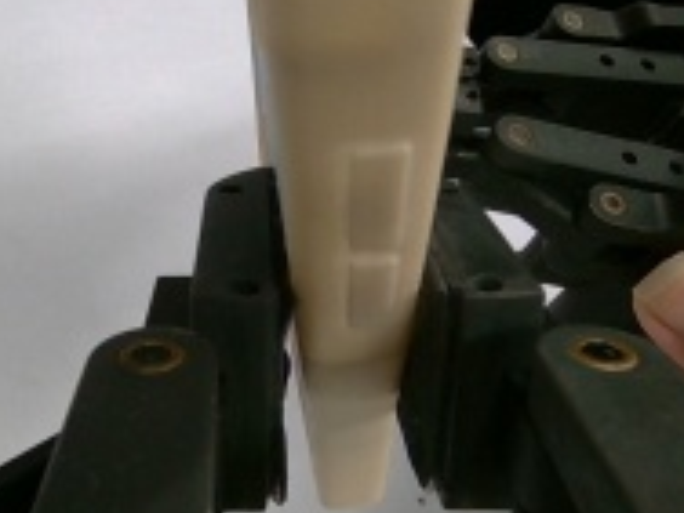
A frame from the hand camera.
Q1. Point [300, 220] or point [227, 238]: which one is farther away from the camera?
A1. Point [227, 238].

Q2. Please verify whether the lens is less than 0.04 m from point [500, 347].
A2. No.

Q3. depth from camera for point [627, 67]
A3. 0.201 m.

Q4. What's the range from the camera to point [63, 172]?
A4. 0.252 m.

Q5. What distance separates point [492, 449] from the camera?
A5. 0.085 m.

Q6. How far does point [525, 78] lie from the point of view of this shot?
A6. 0.202 m.

Q7. Length of the straight line joining point [300, 220] and point [492, 449]?
A7. 0.033 m.

